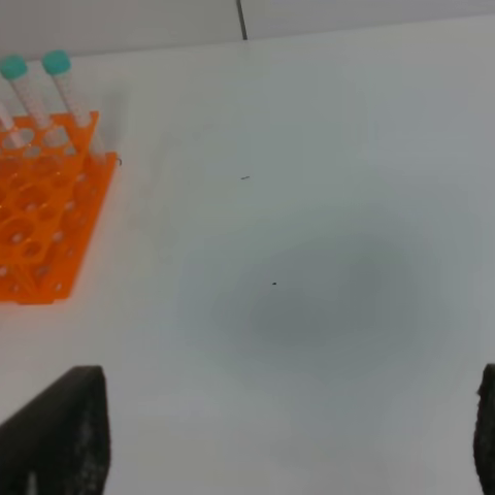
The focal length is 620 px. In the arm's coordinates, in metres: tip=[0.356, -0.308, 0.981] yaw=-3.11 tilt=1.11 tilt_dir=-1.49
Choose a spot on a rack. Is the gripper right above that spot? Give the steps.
Rack: pixel (2, 228)
Going straight down, the gripper lands: below the picture
Gap right in the picture: about -0.224 m
Gap up in the picture: about 0.263 m
Picture right, in the arm's axes = (cos(yaw), sin(yaw)) = (cos(-3.11), sin(-3.11)) = (-1.000, -0.032)
Picture up, in the arm's axes = (-sin(yaw), cos(yaw)) = (0.032, -1.000)
Move = gap right * picture right + gap up * picture up = -0.224 * (-1.000, -0.032) + 0.263 * (0.032, -1.000) = (0.232, -0.256) m
Goal = tip + move = (0.356, -0.308) + (0.232, -0.256) = (0.588, -0.564) m
Length of the move = sqrt(0.232^2 + (-0.256)^2) = 0.345 m
Lined up (within 0.02 m)? 0.345 >= 0.02, so no
